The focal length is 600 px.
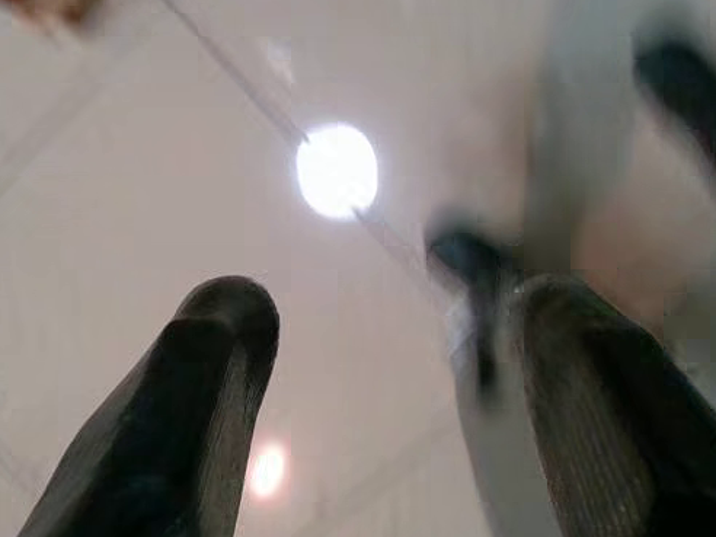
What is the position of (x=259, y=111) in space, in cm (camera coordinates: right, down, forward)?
(-12.3, -19.7, 72.8)

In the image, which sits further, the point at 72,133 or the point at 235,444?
the point at 72,133

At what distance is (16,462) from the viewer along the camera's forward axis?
0.968m

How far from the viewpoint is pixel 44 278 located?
34.16 inches

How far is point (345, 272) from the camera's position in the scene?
73.5cm

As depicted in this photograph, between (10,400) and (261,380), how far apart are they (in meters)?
1.024

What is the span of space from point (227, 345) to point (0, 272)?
95.9 centimetres

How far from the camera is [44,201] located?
836 millimetres

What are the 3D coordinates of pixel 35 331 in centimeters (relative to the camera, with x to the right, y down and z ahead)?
(-49.8, 9.7, 89.6)

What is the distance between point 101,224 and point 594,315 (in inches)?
33.58

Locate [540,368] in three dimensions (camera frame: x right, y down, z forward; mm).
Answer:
(27, 15, 88)

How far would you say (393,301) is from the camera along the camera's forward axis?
0.733 meters

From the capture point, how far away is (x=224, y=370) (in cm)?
7.1

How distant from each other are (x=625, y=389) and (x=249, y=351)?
0.048 meters

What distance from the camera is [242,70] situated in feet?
2.344

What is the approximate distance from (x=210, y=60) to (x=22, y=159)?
32.9 cm

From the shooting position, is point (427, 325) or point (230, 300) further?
point (427, 325)

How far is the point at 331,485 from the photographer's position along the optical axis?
80.3 cm

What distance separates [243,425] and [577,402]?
0.145ft

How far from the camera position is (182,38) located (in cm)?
73.0
